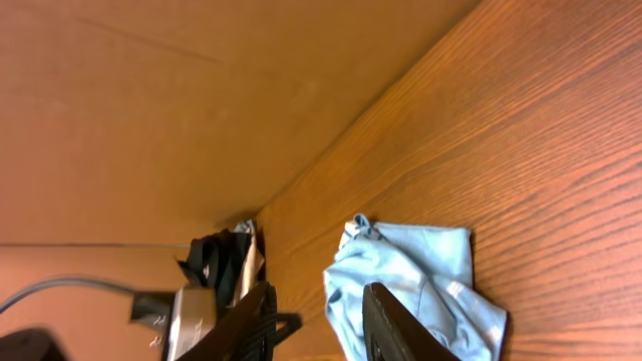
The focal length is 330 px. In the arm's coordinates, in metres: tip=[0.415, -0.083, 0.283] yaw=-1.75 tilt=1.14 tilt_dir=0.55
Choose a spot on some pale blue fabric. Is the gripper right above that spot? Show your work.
Pale blue fabric: pixel (411, 257)
Going straight down, the gripper lands at: (628, 292)
Gap right in the image ≈ -0.207 m
Gap up in the image ≈ 0.040 m
Image right, in the arm's axes = (cos(yaw), sin(yaw)) = (cos(-1.75), sin(-1.75)) = (-0.178, -0.984)
Image up, in the arm's axes = (-sin(yaw), cos(yaw)) = (0.984, -0.178)
Move = gap right × image right + gap up × image up = -0.207 × (-0.178, -0.984) + 0.040 × (0.984, -0.178) = (0.076, 0.197) m
Goal = tip + move = (0.415, -0.083) + (0.076, 0.197) = (0.491, 0.114) m
Length of the move = √(0.076² + 0.197²) = 0.211 m
Lined up (within 0.02 m)? 0.211 ≥ 0.02, so no
